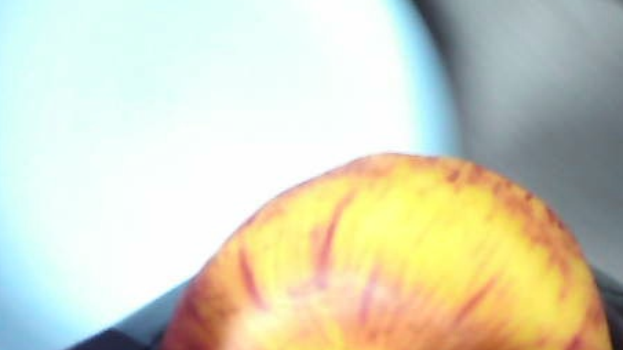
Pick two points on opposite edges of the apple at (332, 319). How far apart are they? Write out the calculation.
True size ≈ 6.2 cm
Edge pixels: (172, 319), (605, 319)
Size in the image = 605 - 172 = 433 px
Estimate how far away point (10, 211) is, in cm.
23.0
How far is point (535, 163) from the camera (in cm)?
21.5
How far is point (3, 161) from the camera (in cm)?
23.2
